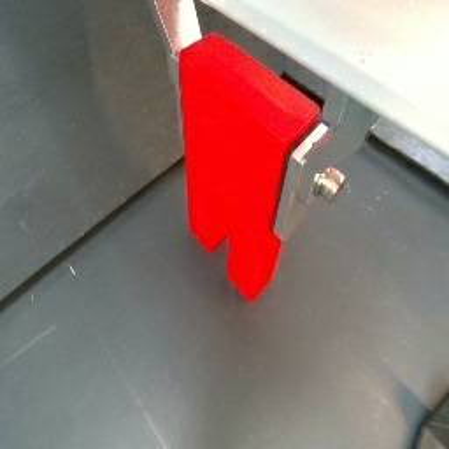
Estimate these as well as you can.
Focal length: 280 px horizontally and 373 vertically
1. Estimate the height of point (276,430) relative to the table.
Its height is 0 millimetres.
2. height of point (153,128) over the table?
It's 27 millimetres up.
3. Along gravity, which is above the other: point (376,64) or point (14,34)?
Point (376,64) is higher.
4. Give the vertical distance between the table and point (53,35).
It's 77 millimetres up.
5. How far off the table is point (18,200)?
Its height is 34 millimetres.
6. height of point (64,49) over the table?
Its height is 72 millimetres.
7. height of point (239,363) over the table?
Its height is 0 millimetres.
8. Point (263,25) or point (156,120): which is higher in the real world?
Point (263,25) is higher.
